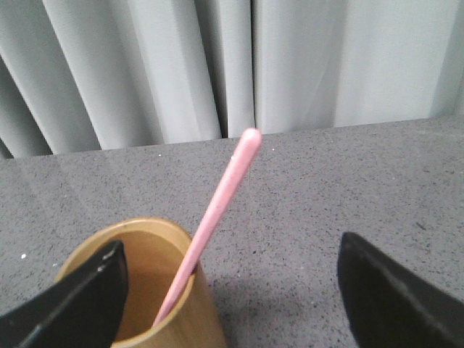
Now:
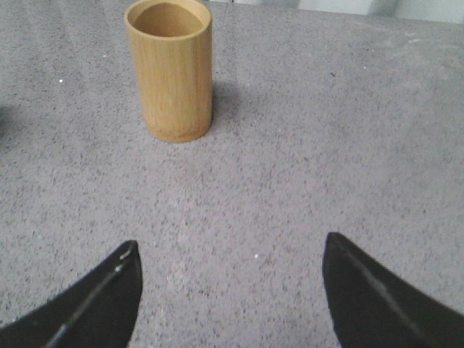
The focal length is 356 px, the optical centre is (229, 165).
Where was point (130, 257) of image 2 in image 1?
on the gripper
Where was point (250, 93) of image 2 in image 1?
[309, 283]
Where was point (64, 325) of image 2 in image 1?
on the gripper
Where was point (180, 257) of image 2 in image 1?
out of view
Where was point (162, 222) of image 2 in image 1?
out of view
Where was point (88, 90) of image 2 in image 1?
hidden
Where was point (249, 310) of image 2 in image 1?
out of view
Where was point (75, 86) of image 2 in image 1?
hidden
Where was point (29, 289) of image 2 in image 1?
out of view
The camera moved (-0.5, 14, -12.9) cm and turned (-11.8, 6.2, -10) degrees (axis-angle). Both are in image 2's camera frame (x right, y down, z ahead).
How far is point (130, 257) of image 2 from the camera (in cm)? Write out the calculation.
Same point in image 1: it moves with the camera, so can't triangulate
Depth ≈ 10.0 cm
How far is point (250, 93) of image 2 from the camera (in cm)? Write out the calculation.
Same point in image 1: (309, 283)
Lens distortion: small
Without the rotation = (309, 283) rotated by (11.8, -6.2, 10) degrees = (253, 213)
Shift in y = 213 − 93 = 120 px
Pixels from centre = 213 − 165 = 48 px
Depth = (focal length × move down − pixels from centre × move ahead) ÷ shift = (356 × 14 − 48 × (-12.9)) ÷ 120 = (4984 − (-619.2)) ÷ 120 = 5603.2 ÷ 120 = 46.7 cm
